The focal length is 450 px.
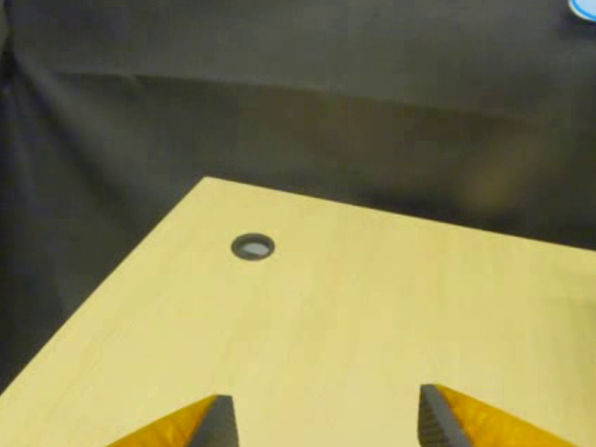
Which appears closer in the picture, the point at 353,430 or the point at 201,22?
the point at 353,430

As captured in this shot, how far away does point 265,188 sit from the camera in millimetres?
637

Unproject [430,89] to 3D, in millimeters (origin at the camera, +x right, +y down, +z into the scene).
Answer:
(163, -186, 509)

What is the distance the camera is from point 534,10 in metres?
0.41

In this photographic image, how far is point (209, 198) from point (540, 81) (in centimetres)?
46.6

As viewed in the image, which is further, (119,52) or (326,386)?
(119,52)

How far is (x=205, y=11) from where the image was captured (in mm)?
526

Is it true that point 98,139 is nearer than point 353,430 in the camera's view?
No

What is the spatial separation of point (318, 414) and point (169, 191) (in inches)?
20.28

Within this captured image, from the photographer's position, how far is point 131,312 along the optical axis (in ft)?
1.35

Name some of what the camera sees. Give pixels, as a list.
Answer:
- light wooden desk (359, 320)

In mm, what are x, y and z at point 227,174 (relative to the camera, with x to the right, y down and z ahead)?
(-108, -84, 674)

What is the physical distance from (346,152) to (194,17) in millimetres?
299

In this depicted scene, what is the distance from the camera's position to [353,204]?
637 mm

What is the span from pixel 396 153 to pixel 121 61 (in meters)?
0.44

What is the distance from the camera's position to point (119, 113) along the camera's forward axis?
66.9cm

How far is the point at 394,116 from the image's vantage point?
1.783 ft

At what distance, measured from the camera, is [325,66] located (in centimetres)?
53.1
